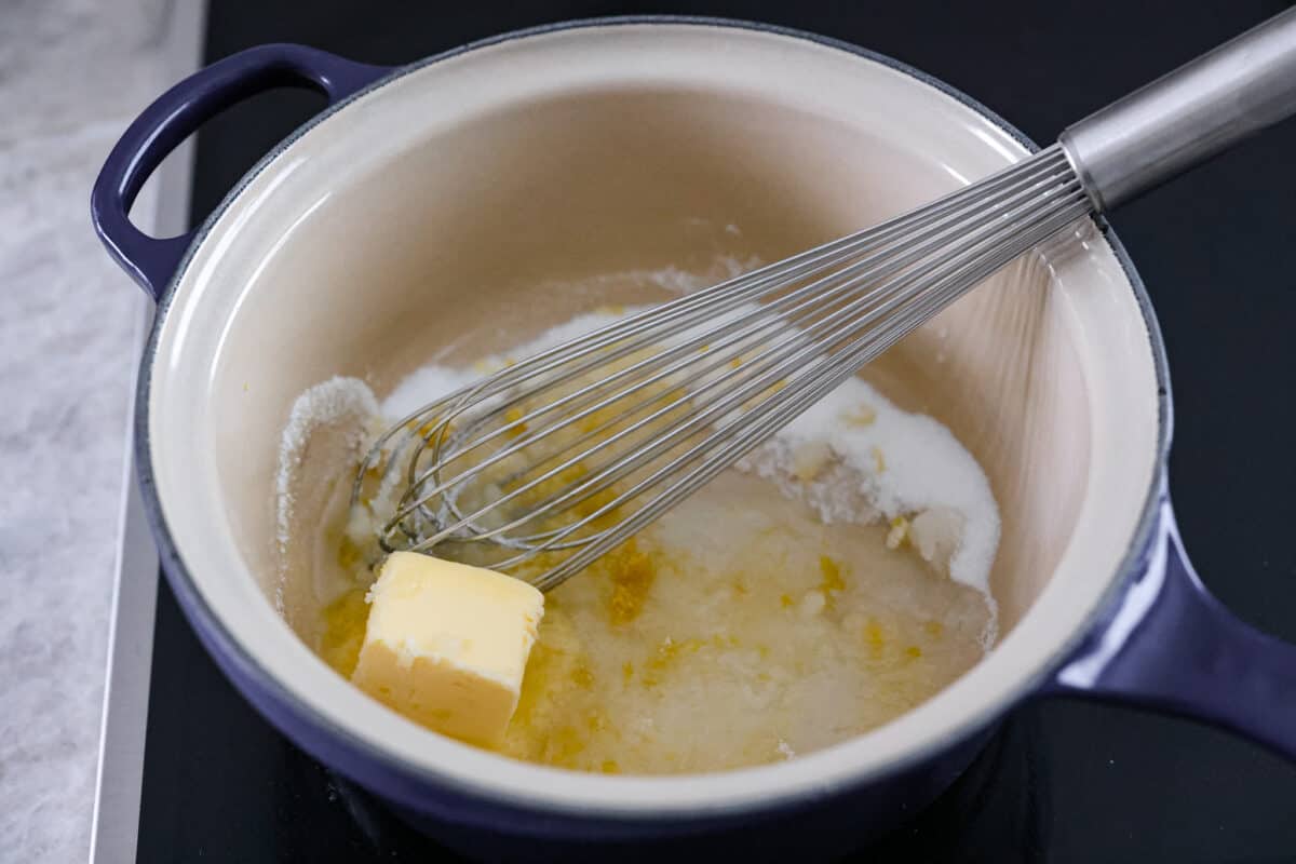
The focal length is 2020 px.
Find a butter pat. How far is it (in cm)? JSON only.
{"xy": [447, 645], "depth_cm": 40.8}
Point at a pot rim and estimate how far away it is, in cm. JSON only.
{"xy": [616, 809], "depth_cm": 35.3}
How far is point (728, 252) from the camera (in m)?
0.51
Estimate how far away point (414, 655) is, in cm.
40.6
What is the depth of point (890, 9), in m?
0.57
